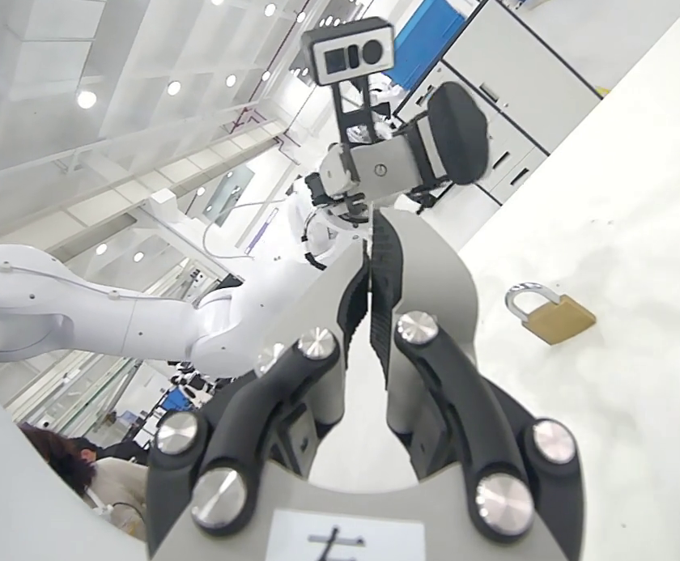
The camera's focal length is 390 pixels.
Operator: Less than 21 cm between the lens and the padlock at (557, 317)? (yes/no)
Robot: no
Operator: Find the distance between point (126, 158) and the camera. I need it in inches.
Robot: 186.4 in
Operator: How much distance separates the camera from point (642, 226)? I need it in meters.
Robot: 0.289 m
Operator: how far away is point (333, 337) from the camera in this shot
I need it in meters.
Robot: 0.088 m
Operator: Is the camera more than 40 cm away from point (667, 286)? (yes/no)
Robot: no
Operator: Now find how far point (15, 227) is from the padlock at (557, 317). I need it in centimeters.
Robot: 508.5 cm
